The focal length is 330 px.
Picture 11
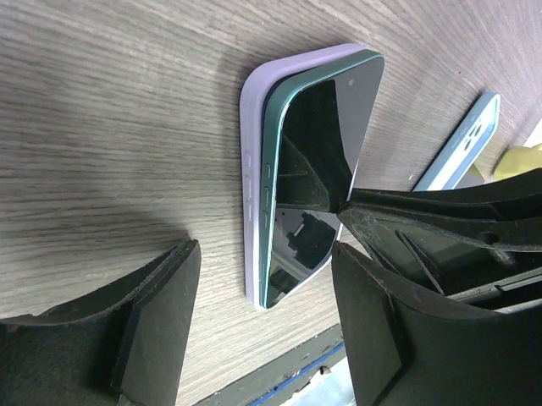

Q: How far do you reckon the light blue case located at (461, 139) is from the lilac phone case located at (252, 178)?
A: about 10.5 inches
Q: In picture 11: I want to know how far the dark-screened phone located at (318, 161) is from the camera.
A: about 5.9 inches
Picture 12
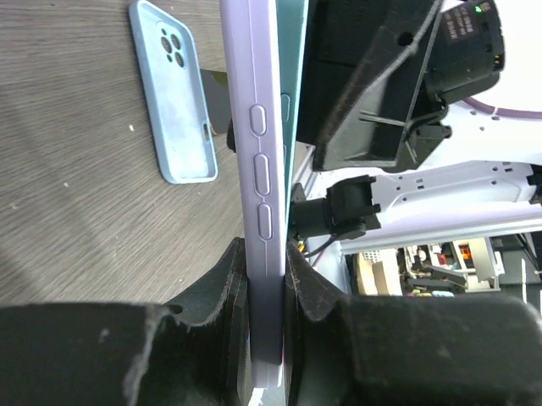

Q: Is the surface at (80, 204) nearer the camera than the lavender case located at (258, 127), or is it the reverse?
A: the lavender case located at (258, 127)
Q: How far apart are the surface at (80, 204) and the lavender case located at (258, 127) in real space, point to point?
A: about 7.0 inches
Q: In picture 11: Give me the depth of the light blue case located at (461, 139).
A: about 12.5 inches
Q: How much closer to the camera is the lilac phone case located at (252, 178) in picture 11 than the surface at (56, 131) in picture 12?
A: 2.7 inches
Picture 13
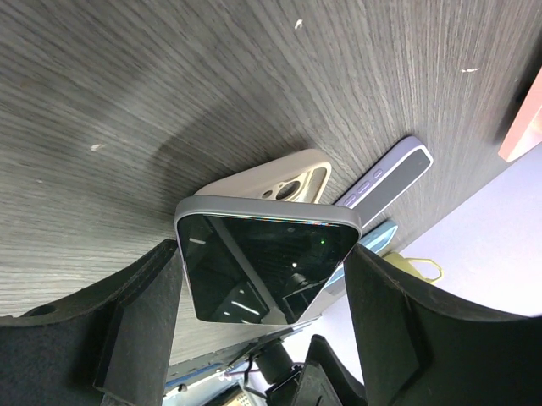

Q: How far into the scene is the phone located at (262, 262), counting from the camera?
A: about 5.6 inches
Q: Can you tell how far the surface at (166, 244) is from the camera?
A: about 5.1 inches
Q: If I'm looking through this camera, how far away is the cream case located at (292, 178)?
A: about 6.5 inches
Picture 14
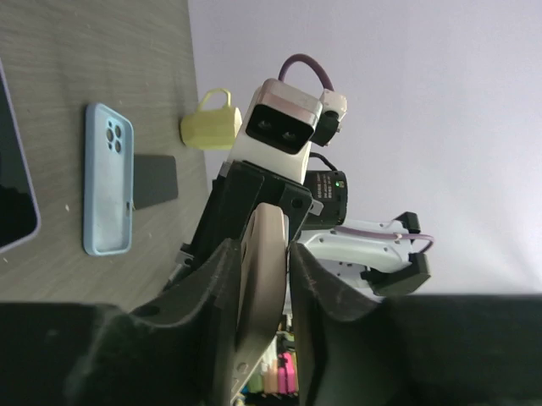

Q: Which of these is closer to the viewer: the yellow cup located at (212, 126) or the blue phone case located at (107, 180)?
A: the blue phone case
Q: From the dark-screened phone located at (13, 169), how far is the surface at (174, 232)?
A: about 14.3 inches
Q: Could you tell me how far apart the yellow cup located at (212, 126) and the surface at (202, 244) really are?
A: about 16.9 inches
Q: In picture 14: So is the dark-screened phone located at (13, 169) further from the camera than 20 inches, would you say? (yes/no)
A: no
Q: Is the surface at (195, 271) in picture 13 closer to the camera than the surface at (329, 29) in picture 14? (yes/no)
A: yes
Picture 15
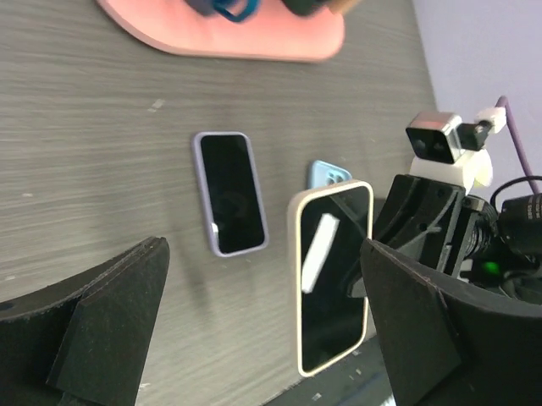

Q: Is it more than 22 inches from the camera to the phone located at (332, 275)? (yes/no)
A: no
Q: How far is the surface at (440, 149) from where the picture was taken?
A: about 11.1 inches
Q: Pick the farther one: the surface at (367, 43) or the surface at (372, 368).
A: the surface at (367, 43)
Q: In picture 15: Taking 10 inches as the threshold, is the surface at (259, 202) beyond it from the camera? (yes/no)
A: yes
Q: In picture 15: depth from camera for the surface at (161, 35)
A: about 14.4 inches
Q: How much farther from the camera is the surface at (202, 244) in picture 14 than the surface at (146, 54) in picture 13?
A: 6.1 inches
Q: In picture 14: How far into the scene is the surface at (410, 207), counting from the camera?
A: about 33.6 inches
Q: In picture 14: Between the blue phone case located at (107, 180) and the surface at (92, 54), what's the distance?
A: about 5.6 inches
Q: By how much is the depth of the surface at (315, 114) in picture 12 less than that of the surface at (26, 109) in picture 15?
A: 3.8 inches
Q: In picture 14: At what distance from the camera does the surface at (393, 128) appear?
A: about 31.5 inches
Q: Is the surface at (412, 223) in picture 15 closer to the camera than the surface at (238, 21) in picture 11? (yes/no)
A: no
